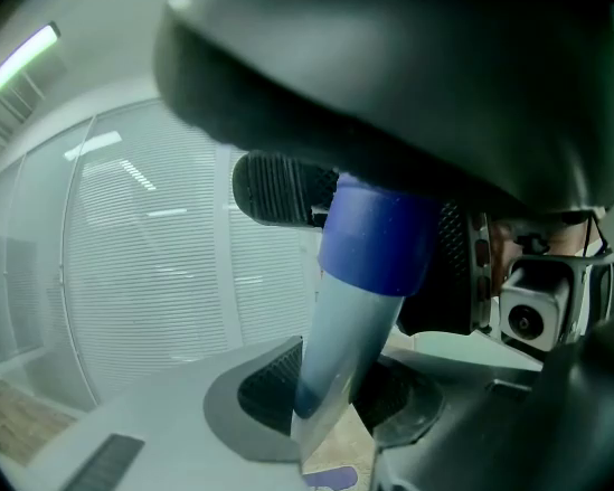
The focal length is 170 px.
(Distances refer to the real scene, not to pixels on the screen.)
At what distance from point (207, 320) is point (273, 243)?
57.3 centimetres

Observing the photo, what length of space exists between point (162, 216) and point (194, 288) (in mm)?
445

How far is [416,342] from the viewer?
126.1 cm

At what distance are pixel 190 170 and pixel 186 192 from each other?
14.7cm

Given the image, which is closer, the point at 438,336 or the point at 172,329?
the point at 172,329

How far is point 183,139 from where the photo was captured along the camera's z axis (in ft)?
2.869

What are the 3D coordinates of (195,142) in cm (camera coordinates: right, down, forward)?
(-72.2, -66.4, 89.4)

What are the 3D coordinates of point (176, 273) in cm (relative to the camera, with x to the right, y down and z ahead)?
(-71.1, 14.5, 78.9)

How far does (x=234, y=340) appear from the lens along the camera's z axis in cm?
83.4

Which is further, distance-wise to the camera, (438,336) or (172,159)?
(438,336)

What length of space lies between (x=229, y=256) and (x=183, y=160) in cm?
67.6

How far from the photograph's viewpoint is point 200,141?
906 mm

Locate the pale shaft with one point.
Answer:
(340, 324)

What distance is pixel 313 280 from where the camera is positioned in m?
1.024

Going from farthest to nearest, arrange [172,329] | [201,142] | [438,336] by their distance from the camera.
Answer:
[438,336] > [201,142] > [172,329]

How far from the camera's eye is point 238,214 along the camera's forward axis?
3.071 feet

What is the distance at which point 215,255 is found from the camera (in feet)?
2.839

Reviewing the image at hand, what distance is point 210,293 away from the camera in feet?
2.732
